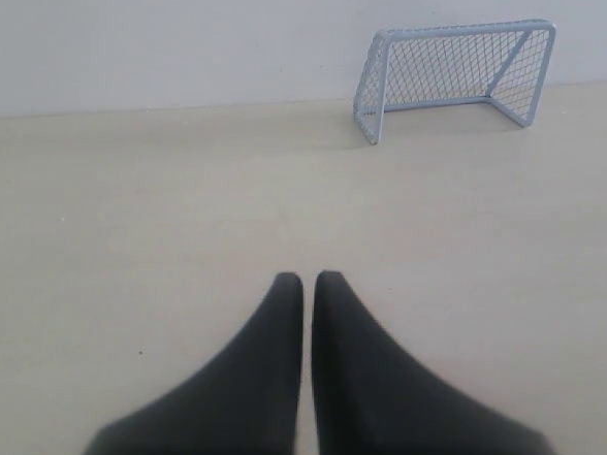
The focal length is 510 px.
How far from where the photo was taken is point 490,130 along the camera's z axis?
611mm

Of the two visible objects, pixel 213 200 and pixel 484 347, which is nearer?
pixel 484 347

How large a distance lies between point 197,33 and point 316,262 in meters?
0.369

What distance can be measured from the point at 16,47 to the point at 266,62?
0.986 ft

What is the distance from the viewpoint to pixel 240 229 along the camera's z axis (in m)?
0.459

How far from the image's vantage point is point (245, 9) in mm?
614

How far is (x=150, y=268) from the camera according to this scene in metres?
0.423

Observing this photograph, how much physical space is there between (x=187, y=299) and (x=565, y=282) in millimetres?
289

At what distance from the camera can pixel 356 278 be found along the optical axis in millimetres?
403

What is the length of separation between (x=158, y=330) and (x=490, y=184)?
34.3 centimetres

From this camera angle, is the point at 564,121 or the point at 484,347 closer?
the point at 484,347

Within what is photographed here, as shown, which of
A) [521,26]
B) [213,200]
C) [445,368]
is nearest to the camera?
[445,368]

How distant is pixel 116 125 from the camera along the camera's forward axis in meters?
0.643

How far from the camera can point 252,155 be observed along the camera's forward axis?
0.574m

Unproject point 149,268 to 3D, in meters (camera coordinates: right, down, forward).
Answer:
(-0.127, 0.034, 0.423)

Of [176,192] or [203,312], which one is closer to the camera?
[203,312]

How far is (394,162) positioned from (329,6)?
0.750 ft

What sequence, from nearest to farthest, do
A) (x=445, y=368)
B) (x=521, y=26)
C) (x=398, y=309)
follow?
(x=445, y=368), (x=398, y=309), (x=521, y=26)

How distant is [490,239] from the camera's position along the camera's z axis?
1.433 ft

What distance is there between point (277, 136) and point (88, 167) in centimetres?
21.4

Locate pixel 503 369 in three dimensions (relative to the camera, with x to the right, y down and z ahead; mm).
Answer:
(127, 90, 330)

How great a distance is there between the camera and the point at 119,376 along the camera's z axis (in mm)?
340

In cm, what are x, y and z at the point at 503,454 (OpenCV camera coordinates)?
(2.0, 2.3, 5.4)
